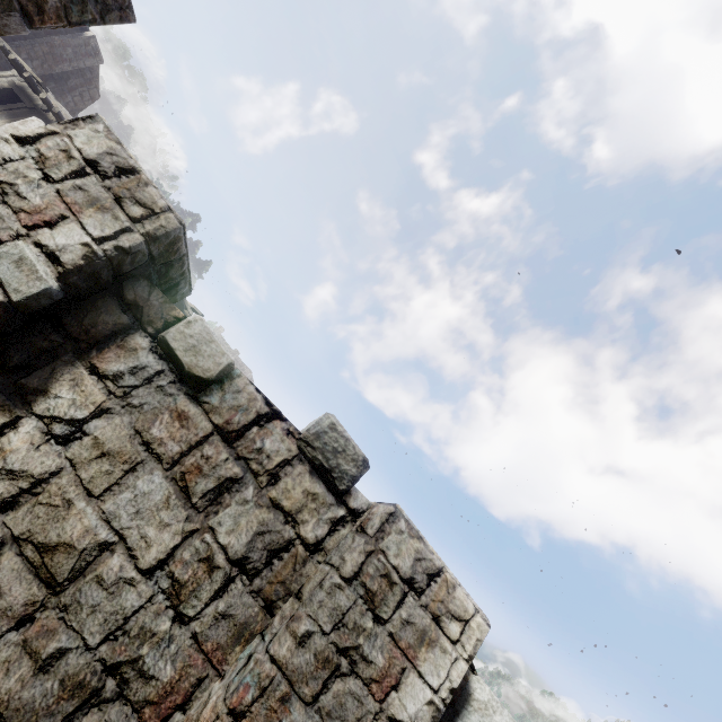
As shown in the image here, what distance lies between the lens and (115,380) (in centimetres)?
291

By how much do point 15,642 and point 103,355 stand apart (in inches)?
76.0

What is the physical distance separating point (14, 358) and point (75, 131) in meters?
1.95

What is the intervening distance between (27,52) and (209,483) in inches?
1042

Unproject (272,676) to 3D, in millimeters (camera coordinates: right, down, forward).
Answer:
(-577, 2054, 2352)

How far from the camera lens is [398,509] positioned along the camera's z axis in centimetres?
300

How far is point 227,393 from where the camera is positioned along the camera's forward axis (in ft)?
10.5

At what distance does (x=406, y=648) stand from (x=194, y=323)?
3.11 metres

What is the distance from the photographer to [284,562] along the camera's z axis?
2.93 m

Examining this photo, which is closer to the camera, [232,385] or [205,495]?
[205,495]

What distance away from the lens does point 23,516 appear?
97.0 inches

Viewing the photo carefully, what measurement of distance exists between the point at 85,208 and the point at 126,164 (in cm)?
57

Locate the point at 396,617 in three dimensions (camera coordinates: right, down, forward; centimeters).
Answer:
(27, 194, 273)

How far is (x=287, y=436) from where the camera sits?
10.7 feet

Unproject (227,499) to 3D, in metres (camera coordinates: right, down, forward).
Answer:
(-1.08, 1.12, 2.93)

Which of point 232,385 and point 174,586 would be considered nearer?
point 174,586

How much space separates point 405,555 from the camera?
9.51ft

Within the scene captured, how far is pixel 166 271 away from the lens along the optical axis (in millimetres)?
3490

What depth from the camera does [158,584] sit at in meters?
2.60

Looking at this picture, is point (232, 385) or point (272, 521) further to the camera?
point (232, 385)

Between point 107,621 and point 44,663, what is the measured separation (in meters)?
0.36
